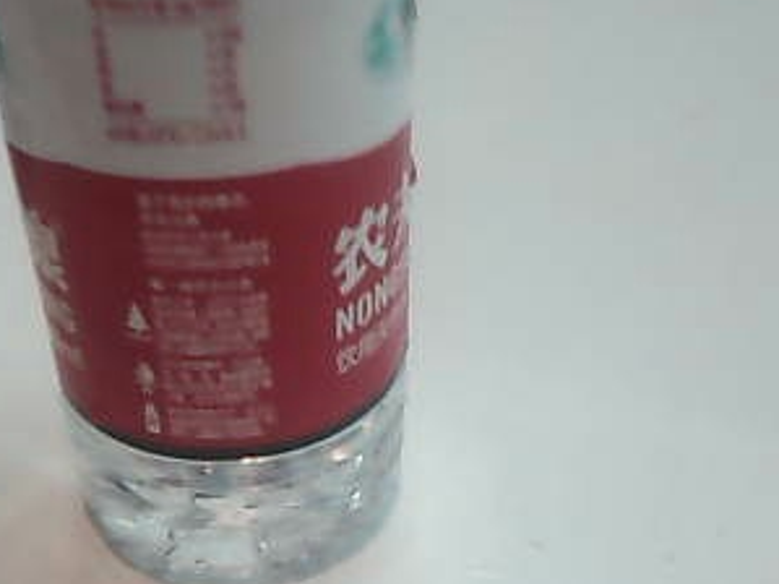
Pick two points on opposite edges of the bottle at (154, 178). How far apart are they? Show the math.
Real span ≈ 6.0 cm
Endpoints: (16, 178), (412, 178)
Span in the image = 412 − 16 = 396 px
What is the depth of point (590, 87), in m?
0.363
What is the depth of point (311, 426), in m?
0.190
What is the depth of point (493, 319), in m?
0.276
